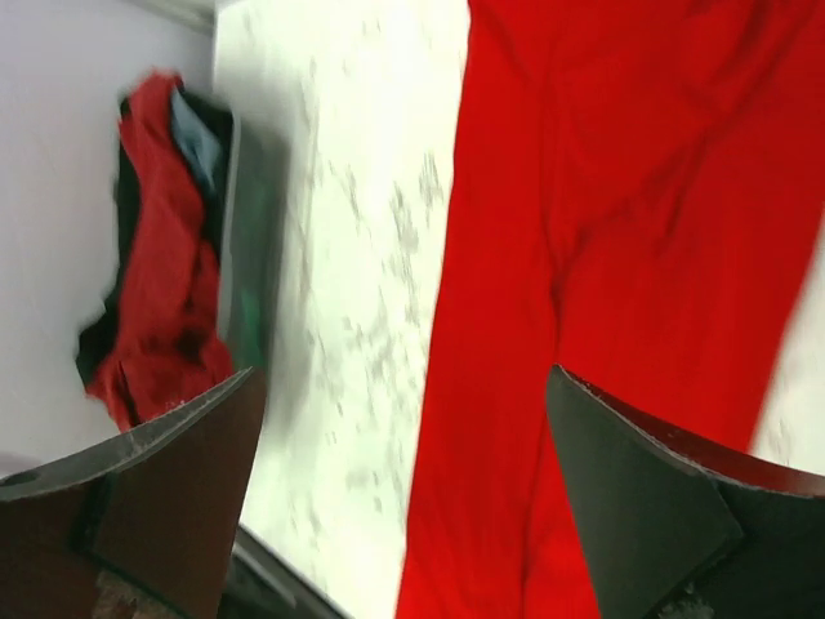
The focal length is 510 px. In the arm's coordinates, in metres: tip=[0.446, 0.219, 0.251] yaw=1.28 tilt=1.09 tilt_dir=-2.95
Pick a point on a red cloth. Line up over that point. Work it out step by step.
Red cloth: at (640, 186)
Spot straight below the gripper: (647, 352)
Gap right in the image ≈ -0.001 m
Gap up in the image ≈ 0.106 m
Image right, in the arm's axes = (cos(yaw), sin(yaw)) = (cos(1.28), sin(1.28)) = (0.287, 0.958)
Image up, in the arm's axes = (-sin(yaw), cos(yaw)) = (-0.958, 0.287)
Move = gap right × image right + gap up × image up = -0.001 × (0.287, 0.958) + 0.106 × (-0.958, 0.287) = (-0.102, 0.029) m
Target = tip + move = (0.446, 0.219) + (-0.102, 0.029) = (0.344, 0.248) m
Distance to move = √((-0.102)² + 0.029²) = 0.106 m
Lined up already (within 0.02 m)? 0.106 ≥ 0.02, so no
